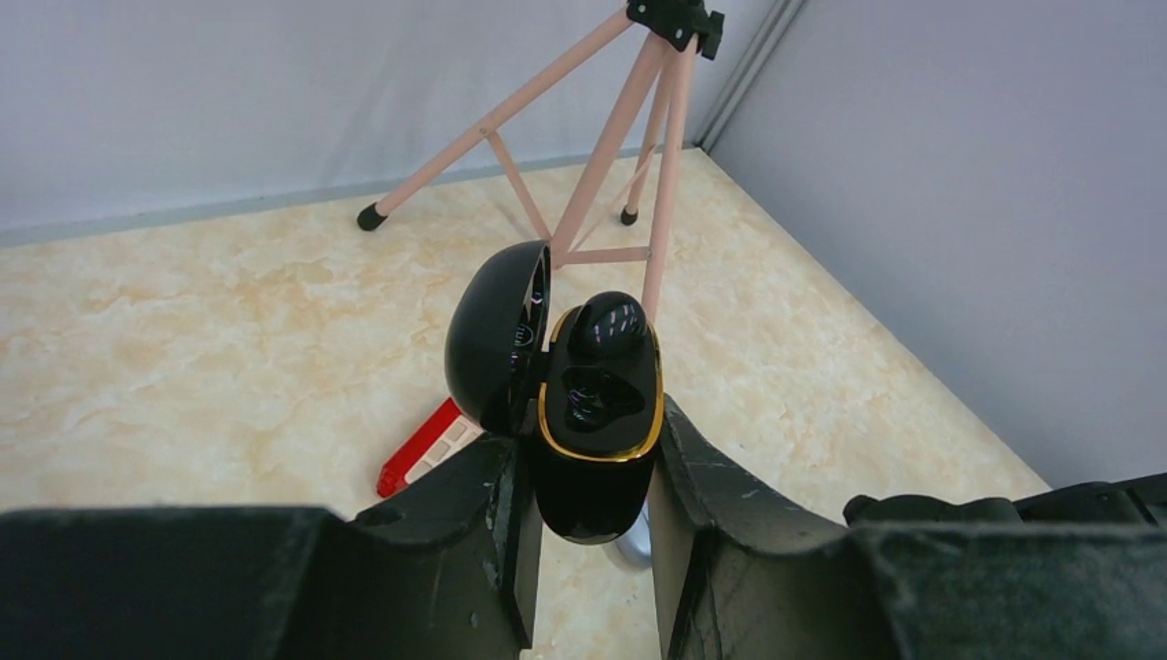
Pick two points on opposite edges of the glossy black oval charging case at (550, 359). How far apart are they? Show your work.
Real size ≈ 5.1 cm
Edge pixels: (481, 266), (647, 487)
Apparent size = √((647 - 481)² + (487 - 266)²) = 276 px
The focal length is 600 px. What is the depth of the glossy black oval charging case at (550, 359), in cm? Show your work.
Distance = focal length · real size / apparent size = 600 · 5.1 / 276 = 11.1 cm
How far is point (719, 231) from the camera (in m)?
0.799
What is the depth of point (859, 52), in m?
0.792
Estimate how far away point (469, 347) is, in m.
0.097
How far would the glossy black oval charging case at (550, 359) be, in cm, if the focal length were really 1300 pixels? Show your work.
Distance = focal length · real size / apparent size = 1300 · 5.1 / 276 = 24.0 cm
